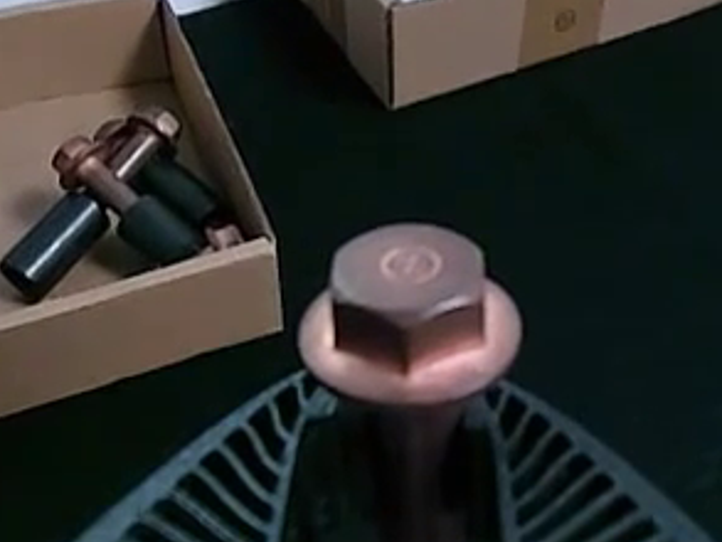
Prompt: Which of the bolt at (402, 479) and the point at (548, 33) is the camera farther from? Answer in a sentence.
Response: Given the bolt at (402, 479) and the point at (548, 33), the farther one from the lens is the point at (548, 33).

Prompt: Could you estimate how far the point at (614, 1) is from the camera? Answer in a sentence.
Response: The z-distance from the camera to the point at (614, 1) is 47 cm.

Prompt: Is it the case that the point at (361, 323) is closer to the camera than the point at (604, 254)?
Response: Yes

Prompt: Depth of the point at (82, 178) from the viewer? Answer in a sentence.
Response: The picture puts the point at (82, 178) at a depth of 39 cm.

